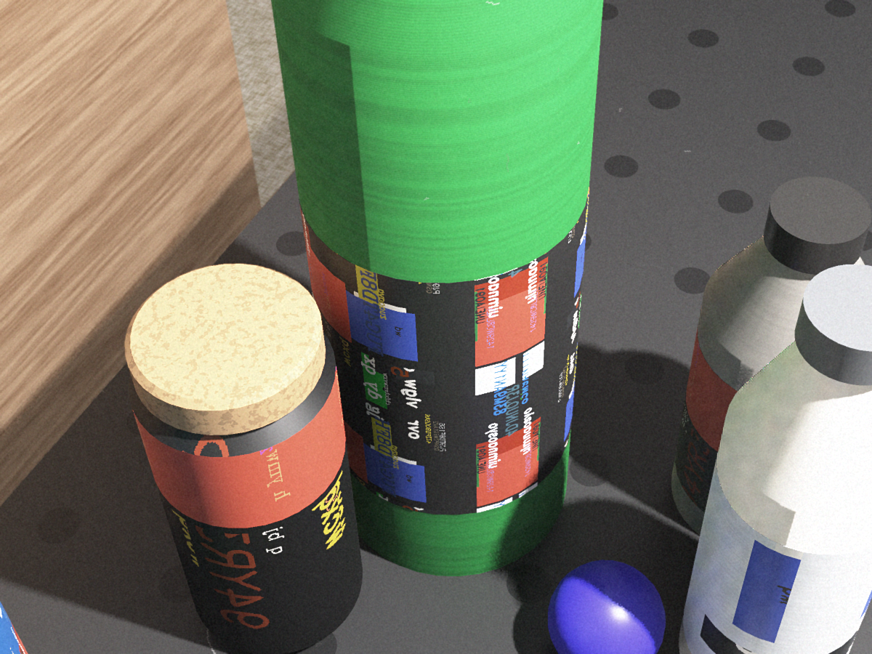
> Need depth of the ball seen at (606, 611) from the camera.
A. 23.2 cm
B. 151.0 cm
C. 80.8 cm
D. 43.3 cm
D.
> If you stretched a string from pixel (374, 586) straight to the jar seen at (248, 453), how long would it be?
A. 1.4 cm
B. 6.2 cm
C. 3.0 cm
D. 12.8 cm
D.
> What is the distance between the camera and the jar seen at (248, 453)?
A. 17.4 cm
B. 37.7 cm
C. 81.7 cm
B.
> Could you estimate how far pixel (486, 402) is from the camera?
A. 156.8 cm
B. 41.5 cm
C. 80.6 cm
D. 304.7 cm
B.
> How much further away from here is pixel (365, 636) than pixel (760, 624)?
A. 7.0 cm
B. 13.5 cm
A.
